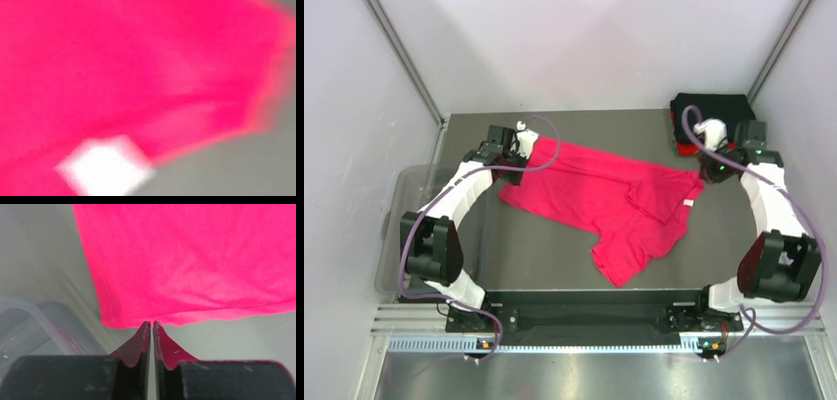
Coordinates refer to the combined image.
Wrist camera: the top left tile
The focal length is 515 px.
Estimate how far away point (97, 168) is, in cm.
29.1
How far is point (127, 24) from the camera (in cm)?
27.8
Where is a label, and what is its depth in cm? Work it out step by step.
Position in the image: (104, 169)
Endpoints: (78, 193), (135, 146)
Size in the image = √((135 - 78)² + (193 - 146)²) = 74 px
True size ≈ 4.3 cm
Depth = focal length · true size / size in the image = 515 · 4.3 / 74 = 29.9 cm
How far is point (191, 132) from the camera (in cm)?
29.4
